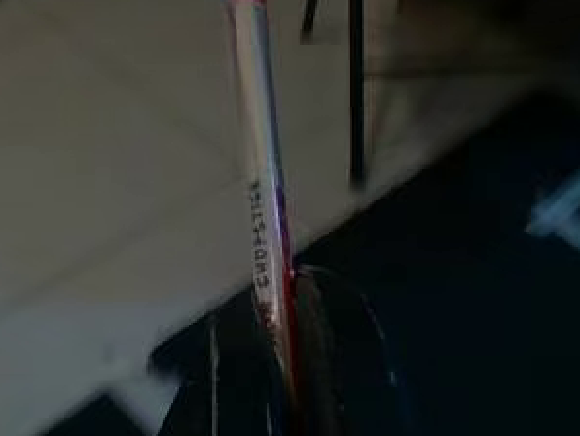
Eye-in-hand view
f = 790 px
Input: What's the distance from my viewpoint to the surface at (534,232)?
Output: About 1139 mm.
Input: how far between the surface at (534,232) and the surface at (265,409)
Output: Around 1116 mm.
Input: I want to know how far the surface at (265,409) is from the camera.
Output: 77 mm from the camera.
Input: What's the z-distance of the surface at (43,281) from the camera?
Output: Looks like 1043 mm.
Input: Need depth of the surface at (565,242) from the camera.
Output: About 1128 mm from the camera.
